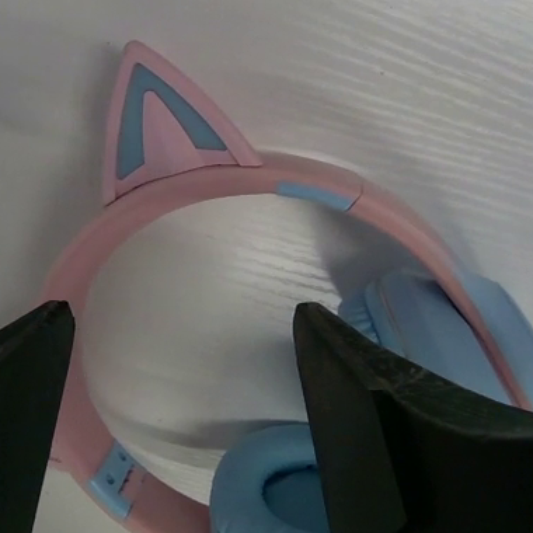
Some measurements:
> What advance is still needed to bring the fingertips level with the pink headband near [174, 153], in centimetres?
The pink headband near [174, 153] is 4.7 centimetres ahead.
